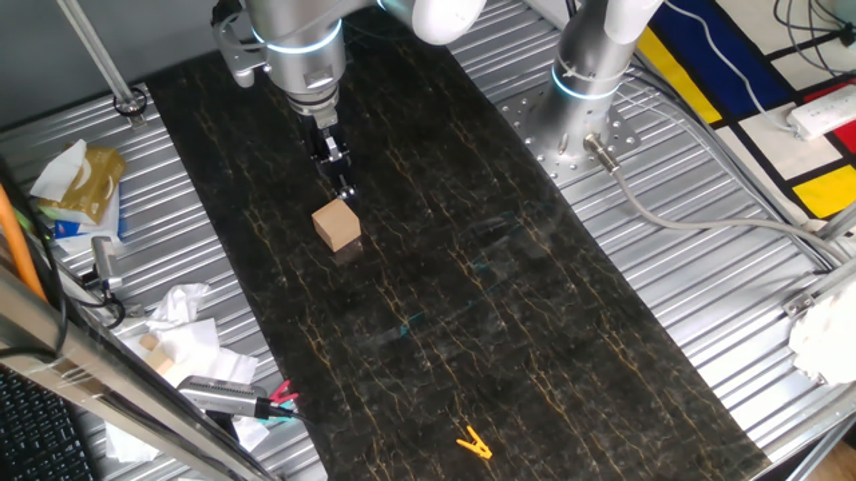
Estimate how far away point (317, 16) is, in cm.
65.1
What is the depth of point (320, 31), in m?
0.67
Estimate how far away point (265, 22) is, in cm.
64.6
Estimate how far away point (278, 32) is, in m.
0.66
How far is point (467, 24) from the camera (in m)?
0.66
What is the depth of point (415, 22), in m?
0.63
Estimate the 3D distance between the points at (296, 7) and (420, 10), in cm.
12.8
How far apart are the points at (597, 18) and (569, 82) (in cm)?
14.5
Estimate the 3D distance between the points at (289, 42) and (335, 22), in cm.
5.7
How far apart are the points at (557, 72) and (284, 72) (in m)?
0.55
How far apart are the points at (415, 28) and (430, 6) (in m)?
0.04
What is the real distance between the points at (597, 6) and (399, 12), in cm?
41.2
